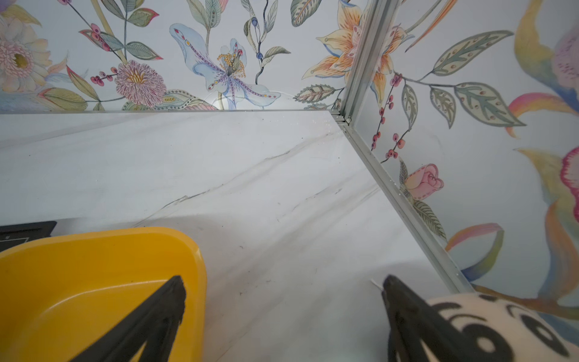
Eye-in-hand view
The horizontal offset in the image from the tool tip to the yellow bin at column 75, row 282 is 0.175 m left.
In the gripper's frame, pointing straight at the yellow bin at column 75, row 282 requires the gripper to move down.
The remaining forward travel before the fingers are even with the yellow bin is 0.055 m.
